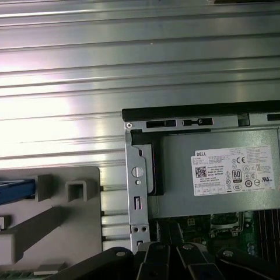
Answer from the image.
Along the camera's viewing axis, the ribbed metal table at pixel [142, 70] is 0.387 metres out.
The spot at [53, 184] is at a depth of 0.373 metres.
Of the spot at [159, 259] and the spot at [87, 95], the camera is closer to the spot at [159, 259].
